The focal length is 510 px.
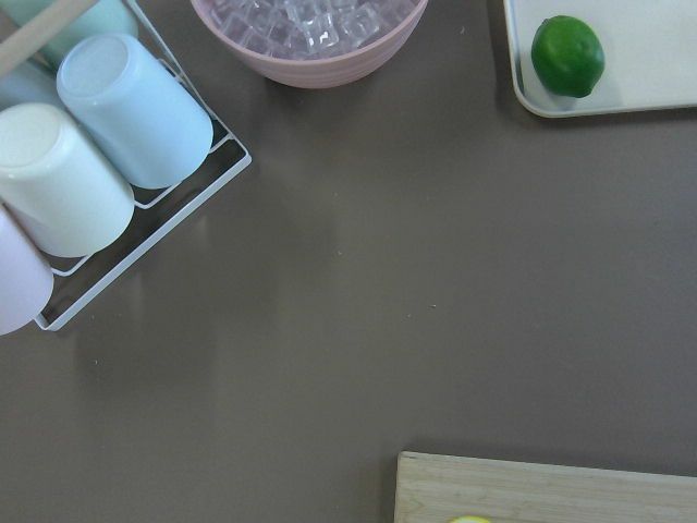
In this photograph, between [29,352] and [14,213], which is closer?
[14,213]

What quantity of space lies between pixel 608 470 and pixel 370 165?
0.990 ft

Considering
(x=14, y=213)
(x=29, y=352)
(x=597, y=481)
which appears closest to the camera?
(x=14, y=213)

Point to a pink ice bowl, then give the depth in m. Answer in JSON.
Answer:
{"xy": [310, 45], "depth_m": 0.390}

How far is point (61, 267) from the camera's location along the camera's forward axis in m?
0.435

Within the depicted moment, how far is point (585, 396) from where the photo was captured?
1.298 feet

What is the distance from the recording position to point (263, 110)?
18.05 inches

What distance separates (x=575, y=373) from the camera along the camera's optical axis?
0.399 meters

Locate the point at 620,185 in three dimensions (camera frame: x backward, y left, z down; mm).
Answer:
(-427, -229, -66)

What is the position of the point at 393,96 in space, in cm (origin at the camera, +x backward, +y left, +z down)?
(-45.4, -4.0, -15.0)

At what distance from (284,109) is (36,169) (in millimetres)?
225

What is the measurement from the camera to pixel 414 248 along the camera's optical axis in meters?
0.426

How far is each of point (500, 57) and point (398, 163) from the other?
13.7 centimetres

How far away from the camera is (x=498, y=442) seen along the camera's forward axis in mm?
393

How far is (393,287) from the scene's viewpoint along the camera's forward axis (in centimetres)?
42.1

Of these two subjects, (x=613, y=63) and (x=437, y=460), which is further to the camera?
(x=613, y=63)

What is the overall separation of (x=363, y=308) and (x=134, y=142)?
8.31 inches

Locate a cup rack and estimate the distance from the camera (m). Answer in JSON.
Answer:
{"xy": [153, 239], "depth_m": 0.436}

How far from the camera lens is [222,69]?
469 millimetres
